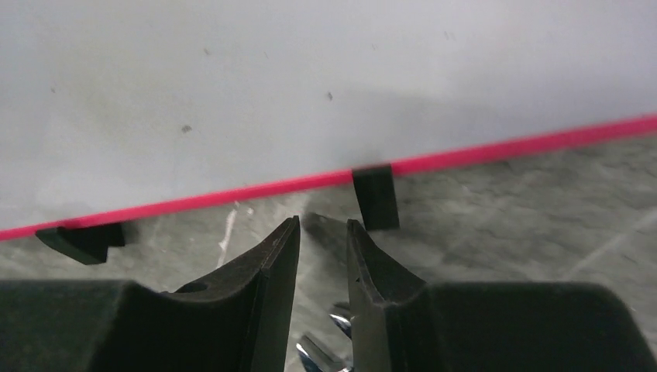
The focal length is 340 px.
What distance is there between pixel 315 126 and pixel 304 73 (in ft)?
0.056

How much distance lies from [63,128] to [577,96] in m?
0.165

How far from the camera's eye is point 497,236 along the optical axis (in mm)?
139

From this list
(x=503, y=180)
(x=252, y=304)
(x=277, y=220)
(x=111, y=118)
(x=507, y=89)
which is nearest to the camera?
(x=252, y=304)

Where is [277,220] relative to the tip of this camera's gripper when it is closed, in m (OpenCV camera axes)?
(-0.022, -0.001, 0.013)

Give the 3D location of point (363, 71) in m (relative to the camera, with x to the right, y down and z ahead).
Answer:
(0.008, -0.031, 0.092)

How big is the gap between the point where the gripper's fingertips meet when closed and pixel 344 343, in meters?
0.062

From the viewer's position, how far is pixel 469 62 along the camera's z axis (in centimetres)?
8.7

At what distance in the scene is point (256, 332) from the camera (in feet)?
0.232

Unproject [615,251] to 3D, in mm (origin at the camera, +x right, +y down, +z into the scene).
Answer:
(110, 26, 130)

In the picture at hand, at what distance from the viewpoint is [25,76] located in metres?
0.108

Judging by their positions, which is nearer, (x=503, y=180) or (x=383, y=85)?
(x=383, y=85)

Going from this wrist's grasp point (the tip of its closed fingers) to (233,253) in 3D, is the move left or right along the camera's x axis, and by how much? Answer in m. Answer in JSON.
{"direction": "left", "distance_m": 0.046}

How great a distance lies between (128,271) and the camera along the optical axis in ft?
0.624

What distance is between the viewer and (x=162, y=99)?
107 mm

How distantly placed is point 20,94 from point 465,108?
0.145 meters

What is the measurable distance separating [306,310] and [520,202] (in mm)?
109

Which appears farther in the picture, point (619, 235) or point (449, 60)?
point (619, 235)

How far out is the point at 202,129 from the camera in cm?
11.1

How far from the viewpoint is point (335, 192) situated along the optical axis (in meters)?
0.153

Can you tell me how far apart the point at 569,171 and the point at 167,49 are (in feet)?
0.482

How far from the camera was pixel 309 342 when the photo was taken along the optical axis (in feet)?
0.555

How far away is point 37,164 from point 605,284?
232 mm

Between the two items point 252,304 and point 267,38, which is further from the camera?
point 267,38

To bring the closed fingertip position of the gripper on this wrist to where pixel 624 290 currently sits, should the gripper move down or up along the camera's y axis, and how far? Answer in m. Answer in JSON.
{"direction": "down", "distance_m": 0.023}

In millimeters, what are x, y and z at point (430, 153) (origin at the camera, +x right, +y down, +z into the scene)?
(30, -10, 105)

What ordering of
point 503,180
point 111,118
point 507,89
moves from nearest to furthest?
point 507,89 < point 111,118 < point 503,180
